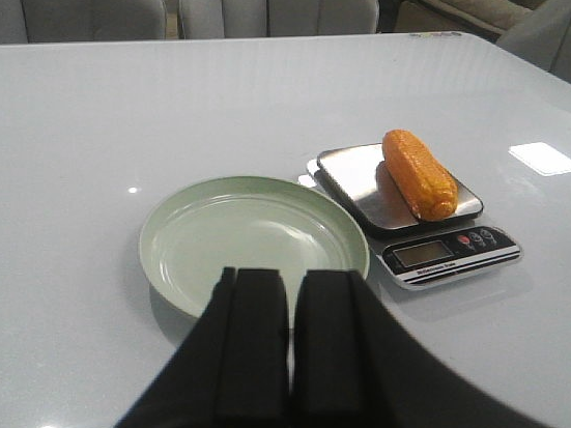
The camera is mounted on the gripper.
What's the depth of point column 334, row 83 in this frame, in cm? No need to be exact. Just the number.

81

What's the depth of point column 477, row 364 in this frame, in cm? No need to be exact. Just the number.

40

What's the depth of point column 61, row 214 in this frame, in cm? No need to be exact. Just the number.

49

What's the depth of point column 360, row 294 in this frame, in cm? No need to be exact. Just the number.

10

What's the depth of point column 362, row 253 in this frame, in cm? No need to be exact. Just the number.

45

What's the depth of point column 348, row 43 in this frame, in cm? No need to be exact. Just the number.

97

